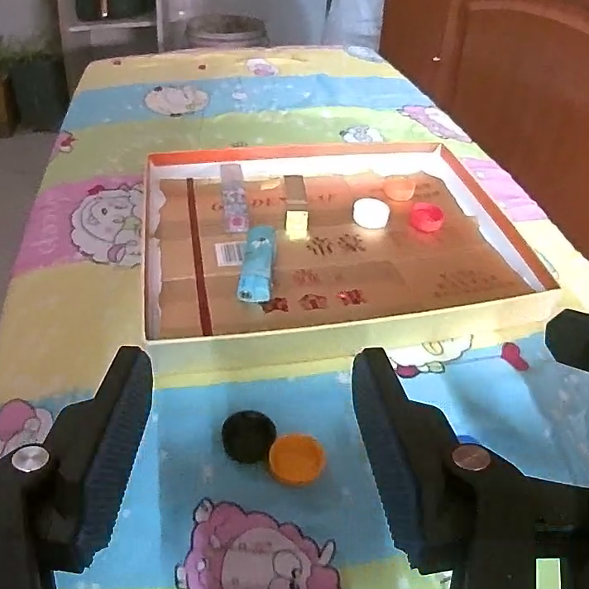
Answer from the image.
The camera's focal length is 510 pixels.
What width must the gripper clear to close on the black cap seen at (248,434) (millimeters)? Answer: 29 millimeters
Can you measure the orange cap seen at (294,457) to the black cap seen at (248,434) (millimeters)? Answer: 29 millimeters
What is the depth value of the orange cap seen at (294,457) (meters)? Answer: 0.256 meters
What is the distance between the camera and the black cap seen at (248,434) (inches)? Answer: 10.5 inches
